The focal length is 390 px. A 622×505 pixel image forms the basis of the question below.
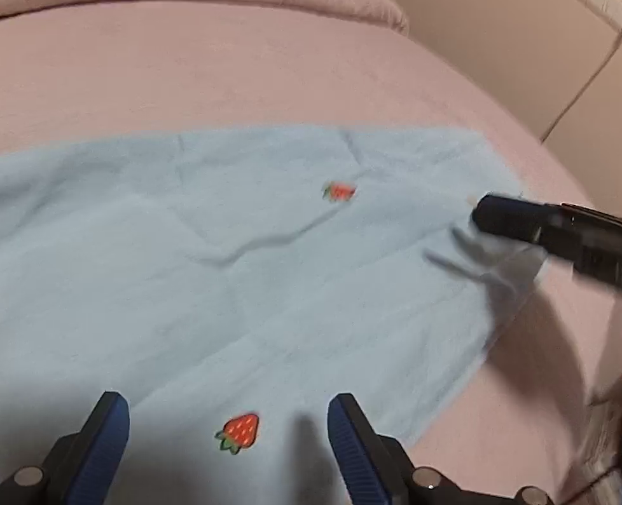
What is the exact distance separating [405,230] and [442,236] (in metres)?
0.03

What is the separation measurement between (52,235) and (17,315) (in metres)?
0.04

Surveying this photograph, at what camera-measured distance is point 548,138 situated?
2.436 feet

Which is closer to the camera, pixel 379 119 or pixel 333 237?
pixel 333 237

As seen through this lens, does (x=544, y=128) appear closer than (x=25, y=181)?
No

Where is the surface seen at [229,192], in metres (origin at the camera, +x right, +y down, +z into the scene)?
(-0.040, -0.031, 0.192)

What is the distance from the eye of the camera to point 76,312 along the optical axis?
4.73 inches

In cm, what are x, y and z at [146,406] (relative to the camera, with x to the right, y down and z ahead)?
(-5.3, 5.0, 11.3)

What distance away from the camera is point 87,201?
0.500ft

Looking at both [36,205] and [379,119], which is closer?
[36,205]

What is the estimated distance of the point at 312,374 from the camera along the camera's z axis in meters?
0.15

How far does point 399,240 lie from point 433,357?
0.241 feet

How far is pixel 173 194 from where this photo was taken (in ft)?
0.58

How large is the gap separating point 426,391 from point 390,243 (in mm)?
86

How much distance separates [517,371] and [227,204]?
0.621 ft

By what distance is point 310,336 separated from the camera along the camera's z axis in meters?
0.16

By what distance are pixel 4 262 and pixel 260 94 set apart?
0.23 meters

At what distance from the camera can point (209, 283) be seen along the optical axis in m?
0.15

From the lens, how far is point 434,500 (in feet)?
0.21

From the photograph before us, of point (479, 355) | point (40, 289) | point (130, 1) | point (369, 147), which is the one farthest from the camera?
point (130, 1)

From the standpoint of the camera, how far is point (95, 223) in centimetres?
14.7

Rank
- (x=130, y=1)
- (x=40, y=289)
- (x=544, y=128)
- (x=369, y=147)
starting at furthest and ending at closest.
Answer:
(x=544, y=128) → (x=130, y=1) → (x=369, y=147) → (x=40, y=289)

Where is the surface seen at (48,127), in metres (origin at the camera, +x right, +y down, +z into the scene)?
(-0.142, -0.077, 0.177)
